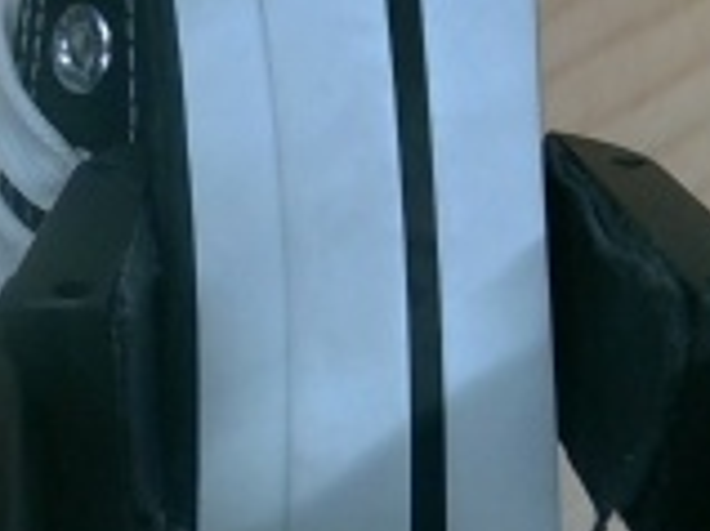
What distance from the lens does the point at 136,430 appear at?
83 mm

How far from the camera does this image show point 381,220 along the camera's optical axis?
0.090m

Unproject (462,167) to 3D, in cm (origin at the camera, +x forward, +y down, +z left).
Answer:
(9.1, -0.9, -1.0)

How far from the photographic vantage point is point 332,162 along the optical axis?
0.089 meters

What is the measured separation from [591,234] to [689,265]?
0.037 feet

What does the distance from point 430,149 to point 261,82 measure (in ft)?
0.055

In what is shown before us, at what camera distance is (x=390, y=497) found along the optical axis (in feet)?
0.296

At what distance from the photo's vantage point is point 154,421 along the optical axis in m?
0.088

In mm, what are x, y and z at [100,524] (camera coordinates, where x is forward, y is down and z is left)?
(81, 22, 22)

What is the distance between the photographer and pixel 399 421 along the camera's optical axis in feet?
0.295

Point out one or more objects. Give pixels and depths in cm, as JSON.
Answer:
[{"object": "sneaker", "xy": [332, 42], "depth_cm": 8.9}]

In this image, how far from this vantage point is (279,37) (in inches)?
3.48

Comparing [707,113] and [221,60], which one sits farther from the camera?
[707,113]

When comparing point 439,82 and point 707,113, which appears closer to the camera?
point 439,82

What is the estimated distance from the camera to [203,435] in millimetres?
89

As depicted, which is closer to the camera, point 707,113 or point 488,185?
point 488,185
